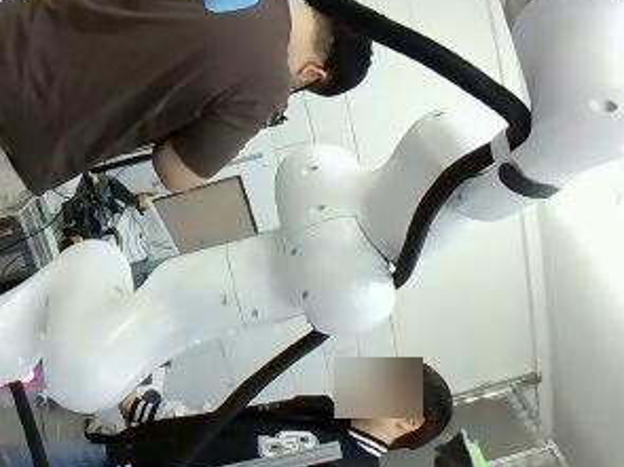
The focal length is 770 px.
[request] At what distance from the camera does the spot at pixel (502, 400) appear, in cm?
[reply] 417 centimetres
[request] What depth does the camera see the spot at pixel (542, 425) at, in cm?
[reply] 398 centimetres
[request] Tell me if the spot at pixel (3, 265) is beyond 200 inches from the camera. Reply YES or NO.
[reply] NO
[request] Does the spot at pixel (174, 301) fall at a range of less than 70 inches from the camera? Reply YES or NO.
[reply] YES
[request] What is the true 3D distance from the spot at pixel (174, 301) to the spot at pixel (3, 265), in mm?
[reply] 1888 millimetres
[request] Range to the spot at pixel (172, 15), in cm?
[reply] 122 centimetres
